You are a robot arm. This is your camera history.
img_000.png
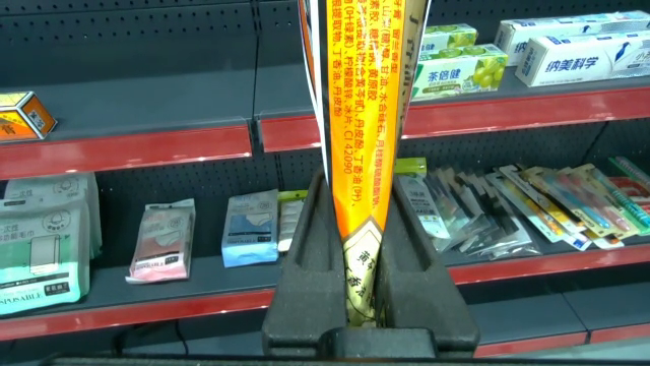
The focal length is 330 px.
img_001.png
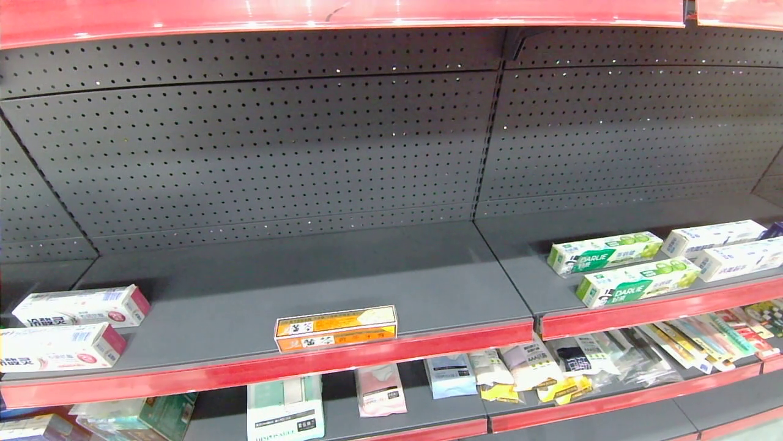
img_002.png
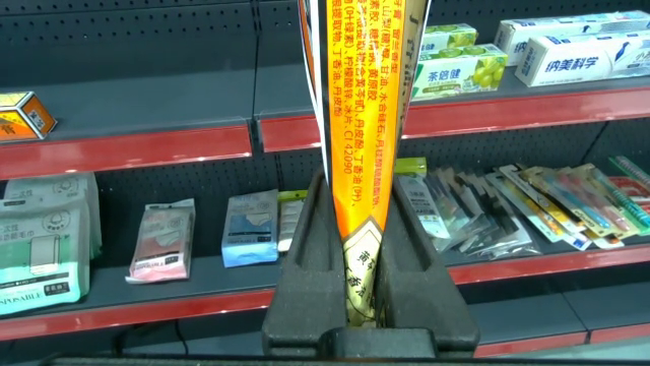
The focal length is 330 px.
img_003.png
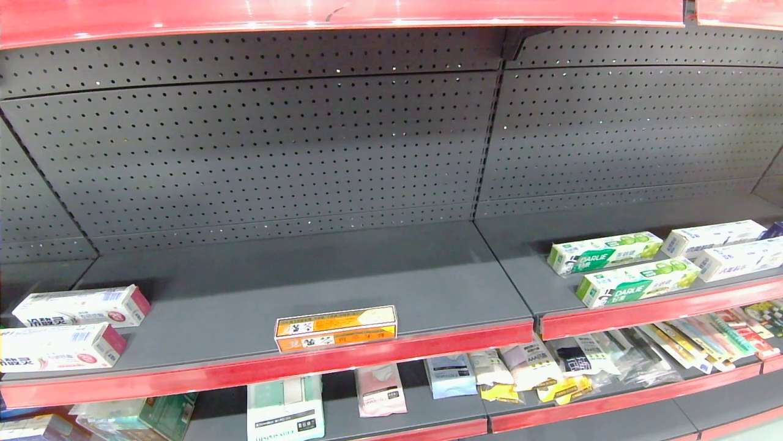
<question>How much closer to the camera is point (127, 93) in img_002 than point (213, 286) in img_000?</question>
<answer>23.5cm</answer>
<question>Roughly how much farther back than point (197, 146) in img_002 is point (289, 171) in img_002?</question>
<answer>approximately 42.9cm</answer>
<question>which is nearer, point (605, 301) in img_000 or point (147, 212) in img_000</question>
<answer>point (147, 212) in img_000</answer>
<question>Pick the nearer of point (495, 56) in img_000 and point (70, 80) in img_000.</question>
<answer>point (495, 56) in img_000</answer>
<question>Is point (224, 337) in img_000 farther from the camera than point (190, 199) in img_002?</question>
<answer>yes</answer>
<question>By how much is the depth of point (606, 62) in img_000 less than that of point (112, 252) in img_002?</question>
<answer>32.2cm</answer>
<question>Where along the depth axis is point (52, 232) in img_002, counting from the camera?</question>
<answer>approximately 71.0cm</answer>
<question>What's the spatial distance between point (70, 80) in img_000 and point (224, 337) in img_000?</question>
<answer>approximately 78.7cm</answer>
